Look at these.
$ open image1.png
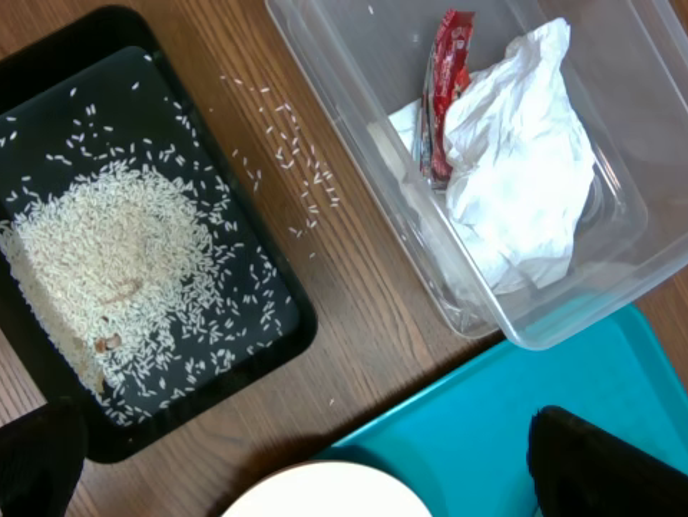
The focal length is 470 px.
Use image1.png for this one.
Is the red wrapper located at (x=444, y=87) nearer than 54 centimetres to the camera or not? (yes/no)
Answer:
Yes.
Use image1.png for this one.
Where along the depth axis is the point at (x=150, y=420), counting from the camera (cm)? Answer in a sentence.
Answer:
It's 34.0 centimetres away.
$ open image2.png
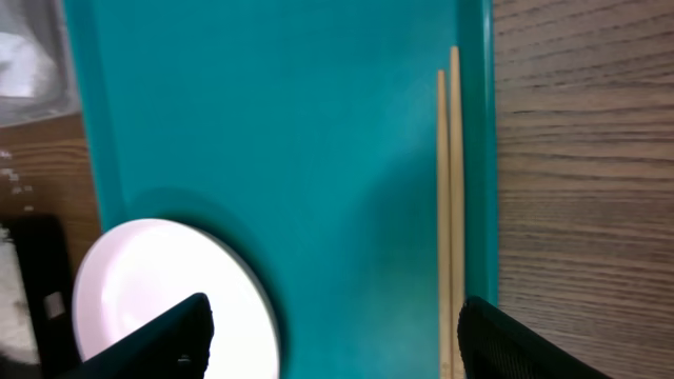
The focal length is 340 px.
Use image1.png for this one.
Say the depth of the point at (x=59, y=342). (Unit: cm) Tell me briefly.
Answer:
32.8 centimetres, roughly.
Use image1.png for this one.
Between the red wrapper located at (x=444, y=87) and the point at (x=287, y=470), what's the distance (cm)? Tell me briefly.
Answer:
Around 30.5 centimetres.
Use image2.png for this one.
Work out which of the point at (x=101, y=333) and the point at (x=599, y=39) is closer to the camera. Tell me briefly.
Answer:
Should be the point at (x=599, y=39).
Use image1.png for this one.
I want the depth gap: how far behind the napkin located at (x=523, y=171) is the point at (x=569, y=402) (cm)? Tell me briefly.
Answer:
5.6 centimetres, approximately.
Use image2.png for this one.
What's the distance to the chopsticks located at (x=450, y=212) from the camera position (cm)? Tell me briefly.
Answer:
Estimated at 19.3 centimetres.
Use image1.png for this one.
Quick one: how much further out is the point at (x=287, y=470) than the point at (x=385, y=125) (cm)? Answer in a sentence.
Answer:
Depth difference is 5.2 centimetres.
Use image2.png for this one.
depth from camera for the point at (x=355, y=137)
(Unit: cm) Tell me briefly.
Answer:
Around 20.9 centimetres.
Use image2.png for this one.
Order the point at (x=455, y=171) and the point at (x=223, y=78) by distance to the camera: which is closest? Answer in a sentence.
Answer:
The closer one is the point at (x=455, y=171).
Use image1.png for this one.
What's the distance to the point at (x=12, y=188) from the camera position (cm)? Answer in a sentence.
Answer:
Its depth is about 32.3 centimetres.
